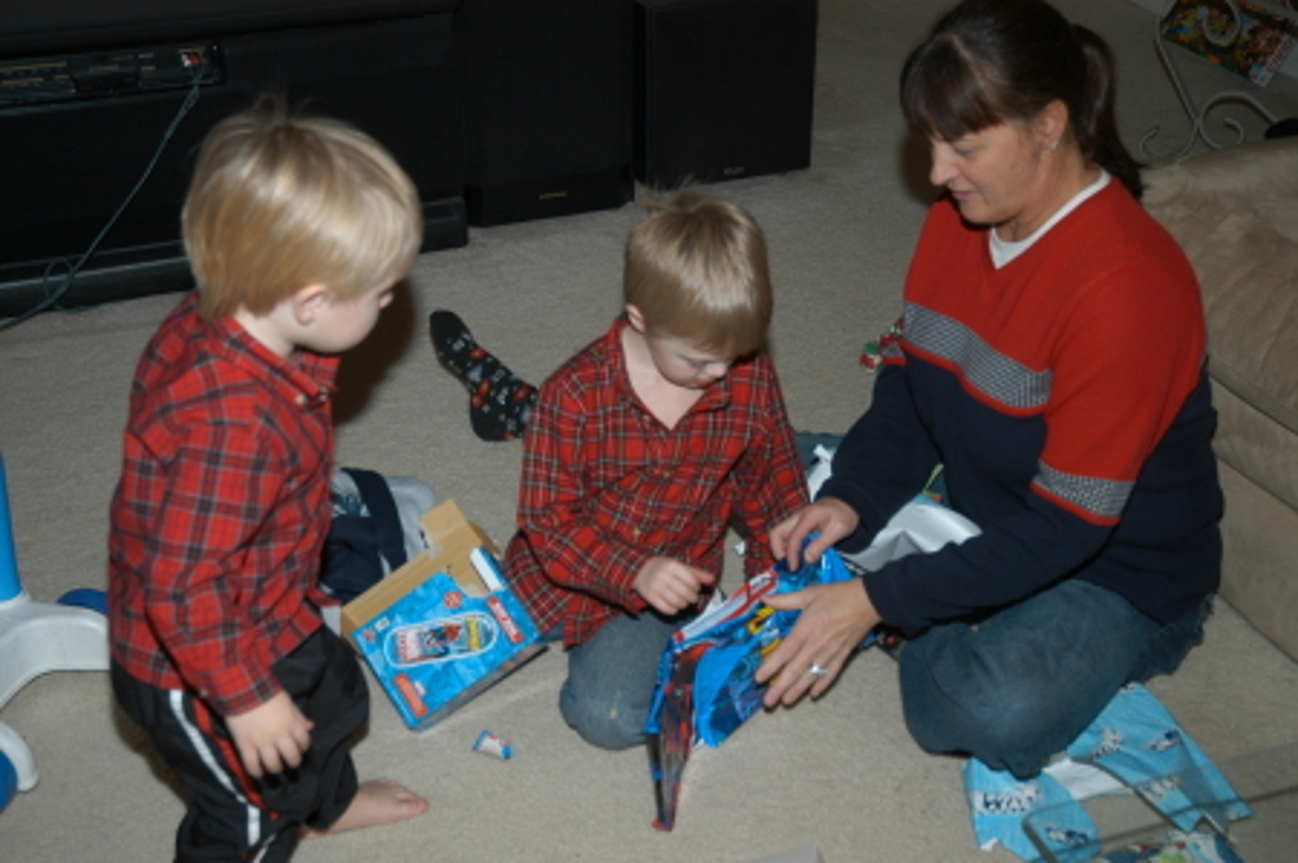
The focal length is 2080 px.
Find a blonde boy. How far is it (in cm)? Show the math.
Pixel: (656, 463)
Endpoints: (581, 734), (725, 203)
Size in pixels = sqrt((725 - 581)**2 + (734 - 203)**2) = 550 px
Actual size ~ 57.7 cm
Depth = focal length * actual size / size in pixels = 2080 * 57.7 / 550 = 218.2 cm
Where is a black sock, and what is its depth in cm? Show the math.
Pixel: (483, 379)
Endpoints: (434, 313), (520, 434)
Size in pixels = sqrt((520 - 434)**2 + (434 - 313)**2) = 148 px
Actual size ~ 19.5 cm
Depth = focal length * actual size / size in pixels = 2080 * 19.5 / 148 = 274.1 cm
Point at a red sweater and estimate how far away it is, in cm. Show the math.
Pixel: (1048, 419)
Endpoints: (1002, 604), (1111, 183)
Size in pixels = sqrt((1111 - 1002)**2 + (604 - 183)**2) = 435 px
Actual size ~ 45.0 cm
Depth = focal length * actual size / size in pixels = 2080 * 45.0 / 435 = 215.2 cm
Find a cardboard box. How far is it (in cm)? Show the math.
Pixel: (442, 621)
Endpoints: (408, 725), (477, 526)
Size in pixels = sqrt((477 - 408)**2 + (725 - 526)**2) = 211 px
Actual size ~ 23.4 cm
Depth = focal length * actual size / size in pixels = 2080 * 23.4 / 211 = 230.7 cm
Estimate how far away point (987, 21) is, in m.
2.00
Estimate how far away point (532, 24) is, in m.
3.07
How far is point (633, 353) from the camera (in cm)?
214.6
